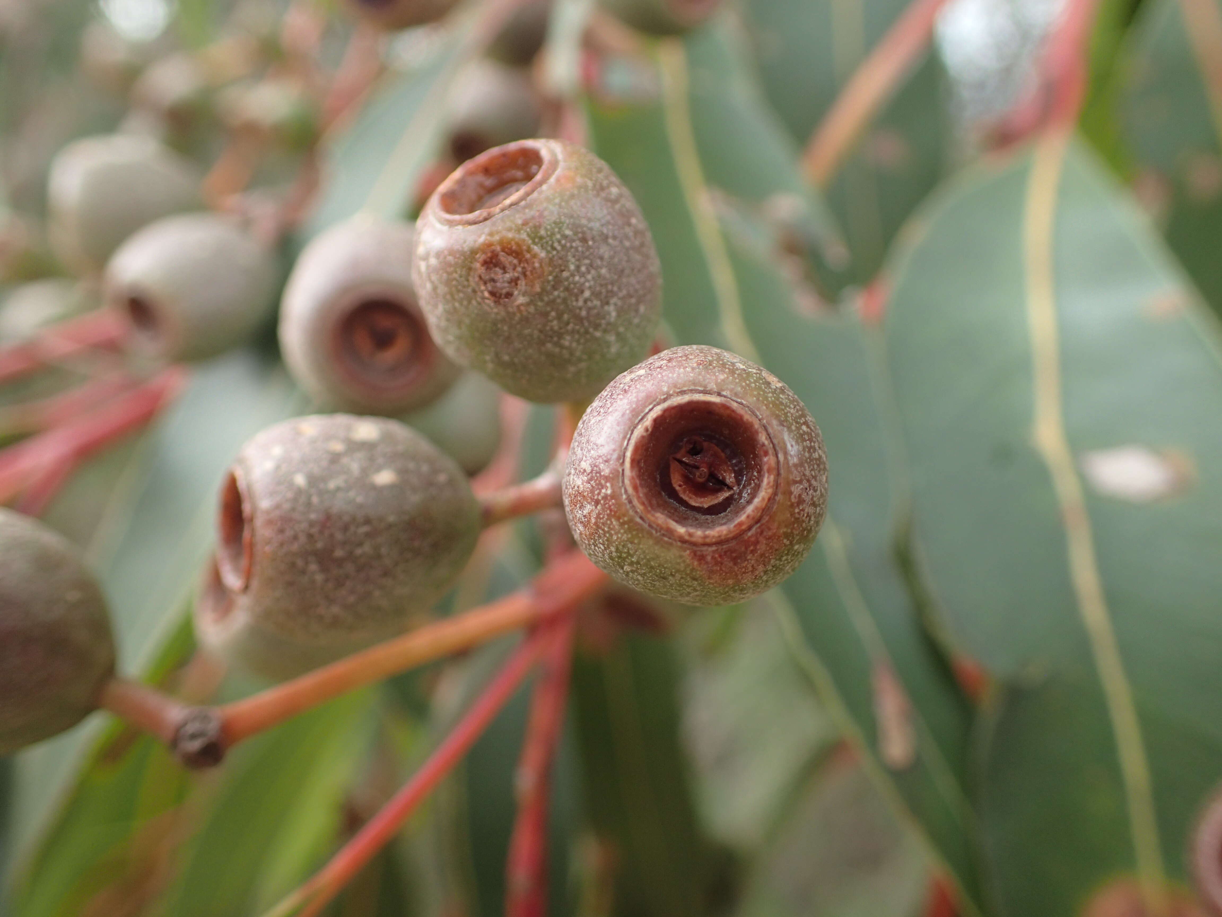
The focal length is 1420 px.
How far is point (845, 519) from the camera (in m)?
0.12
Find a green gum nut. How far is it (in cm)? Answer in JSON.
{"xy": [332, 542], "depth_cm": 8.5}
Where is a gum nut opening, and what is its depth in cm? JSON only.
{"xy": [700, 468], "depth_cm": 7.4}
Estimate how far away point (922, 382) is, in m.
0.13
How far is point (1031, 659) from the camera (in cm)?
11.5
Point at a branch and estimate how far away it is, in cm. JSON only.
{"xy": [416, 647], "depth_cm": 9.5}
